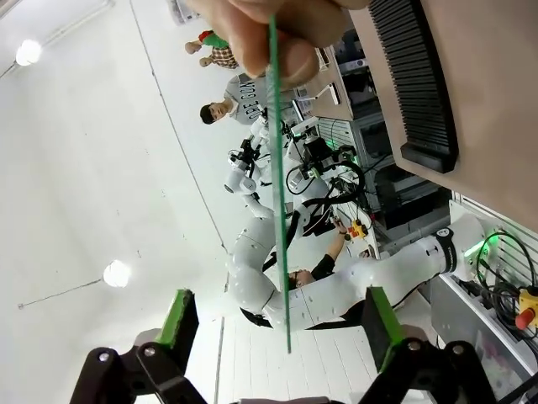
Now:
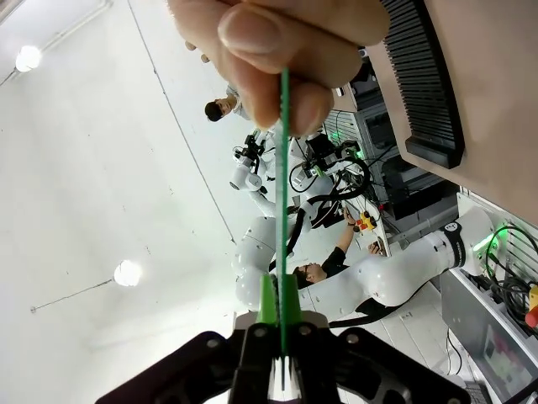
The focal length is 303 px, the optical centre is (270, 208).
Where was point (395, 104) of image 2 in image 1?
[392, 112]
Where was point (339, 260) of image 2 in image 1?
[328, 267]
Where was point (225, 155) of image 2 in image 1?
[219, 162]
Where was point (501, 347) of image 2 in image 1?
[490, 352]
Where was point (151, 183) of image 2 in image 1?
[144, 185]
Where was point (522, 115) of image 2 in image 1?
[514, 121]
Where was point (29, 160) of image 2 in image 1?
[23, 156]
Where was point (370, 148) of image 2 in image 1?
[364, 157]
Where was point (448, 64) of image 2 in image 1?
[445, 73]
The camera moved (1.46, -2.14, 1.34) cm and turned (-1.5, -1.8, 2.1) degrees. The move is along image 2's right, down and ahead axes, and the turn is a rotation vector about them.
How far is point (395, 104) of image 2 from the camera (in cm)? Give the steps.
In image 1: (392, 112)
Lens distortion: too large to triangulate
Depth by eye ≈ 70.6 cm
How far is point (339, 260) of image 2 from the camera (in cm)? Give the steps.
In image 1: (328, 267)
Lens distortion: small
With the camera's turn undone = (328, 267) rotated by (1.5, 1.8, -2.1) degrees = (340, 257)
Disparity in y = 257 - 260 = -3 px, too small to triangulate
Depth by eye ≈ 279.1 cm
